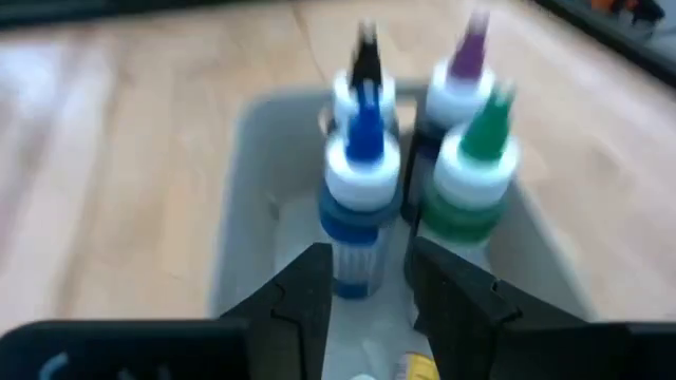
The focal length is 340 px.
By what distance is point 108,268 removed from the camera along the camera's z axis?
0.204 meters

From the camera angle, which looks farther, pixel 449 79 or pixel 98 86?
pixel 98 86

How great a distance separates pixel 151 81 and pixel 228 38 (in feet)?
0.342

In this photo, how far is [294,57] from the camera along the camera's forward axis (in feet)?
1.179

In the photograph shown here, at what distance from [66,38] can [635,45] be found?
2.021 feet

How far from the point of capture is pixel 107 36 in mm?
394

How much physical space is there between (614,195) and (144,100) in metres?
0.388

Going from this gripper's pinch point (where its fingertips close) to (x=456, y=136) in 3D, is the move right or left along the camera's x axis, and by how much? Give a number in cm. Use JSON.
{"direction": "right", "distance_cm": 3.4}

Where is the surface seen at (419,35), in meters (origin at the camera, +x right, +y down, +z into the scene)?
(0.090, -0.177, 0.387)

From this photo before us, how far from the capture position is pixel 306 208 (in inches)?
9.05

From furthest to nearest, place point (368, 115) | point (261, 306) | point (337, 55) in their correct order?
point (337, 55) → point (368, 115) → point (261, 306)

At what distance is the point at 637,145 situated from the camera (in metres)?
0.269

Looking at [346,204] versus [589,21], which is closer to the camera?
[346,204]

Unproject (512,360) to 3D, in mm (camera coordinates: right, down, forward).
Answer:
(28, 27, 55)

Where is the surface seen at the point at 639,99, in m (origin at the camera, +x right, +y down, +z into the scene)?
(0.271, -0.083, 0.308)

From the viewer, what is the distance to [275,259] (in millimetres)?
208

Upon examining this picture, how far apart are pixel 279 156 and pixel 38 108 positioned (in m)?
0.268

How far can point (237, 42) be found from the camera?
381 millimetres

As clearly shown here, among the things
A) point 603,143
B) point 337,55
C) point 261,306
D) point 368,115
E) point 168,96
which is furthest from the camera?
point 337,55

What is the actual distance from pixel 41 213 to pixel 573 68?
0.473m

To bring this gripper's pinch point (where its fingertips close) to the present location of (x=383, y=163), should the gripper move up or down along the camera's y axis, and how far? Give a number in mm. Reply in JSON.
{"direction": "up", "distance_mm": 29}

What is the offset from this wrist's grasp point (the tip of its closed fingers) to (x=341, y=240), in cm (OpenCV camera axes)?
(-1.0, 0.2, 3.6)

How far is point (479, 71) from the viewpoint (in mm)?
145

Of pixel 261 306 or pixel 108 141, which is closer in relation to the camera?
pixel 261 306

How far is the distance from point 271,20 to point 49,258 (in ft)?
1.105

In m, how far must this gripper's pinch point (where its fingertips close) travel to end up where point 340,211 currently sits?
0.031

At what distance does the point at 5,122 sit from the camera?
294 mm
